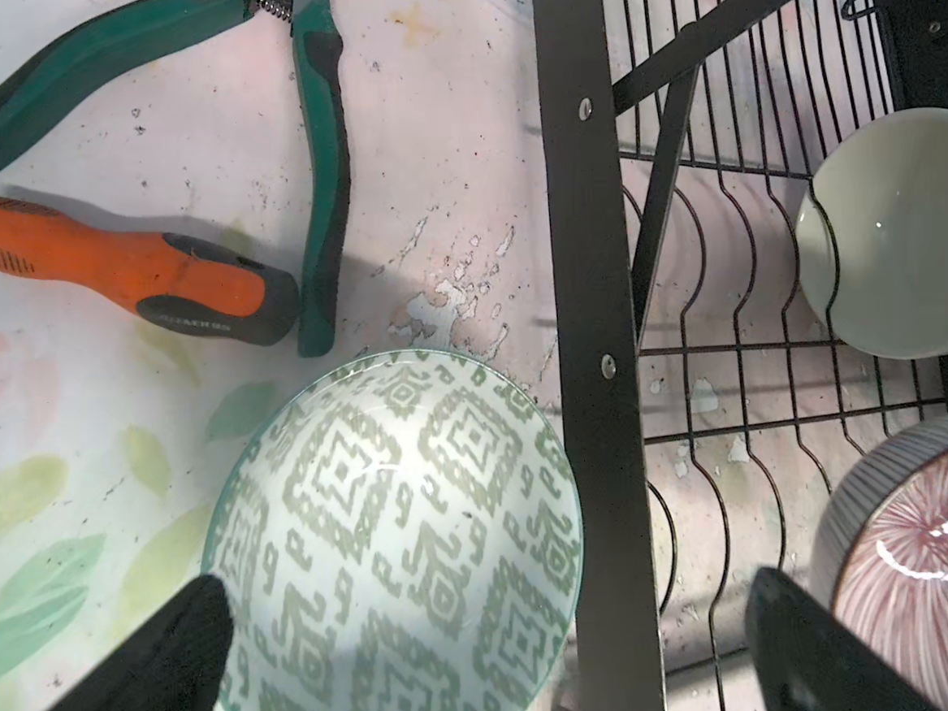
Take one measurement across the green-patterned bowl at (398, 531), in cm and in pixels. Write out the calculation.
Real size: about 11.8 cm
Edges: (209, 534), (581, 534)
Size in pixels = 581 - 209 = 372 px
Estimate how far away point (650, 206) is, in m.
0.192
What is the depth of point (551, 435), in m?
0.190
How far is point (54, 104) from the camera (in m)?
0.189
